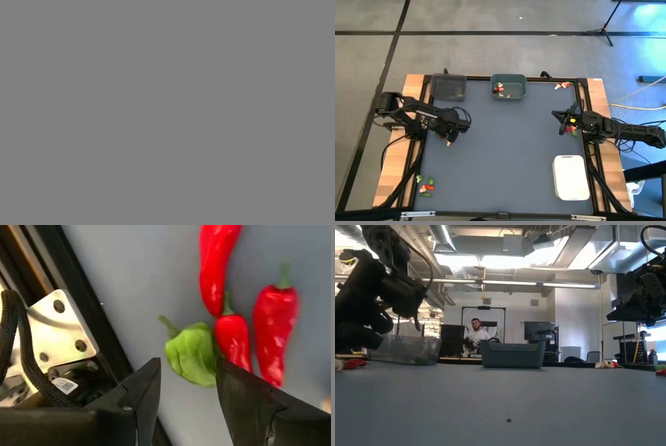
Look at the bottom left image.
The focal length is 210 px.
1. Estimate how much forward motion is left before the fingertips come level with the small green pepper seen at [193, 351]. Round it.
The small green pepper seen at [193, 351]: 0.01 meters.
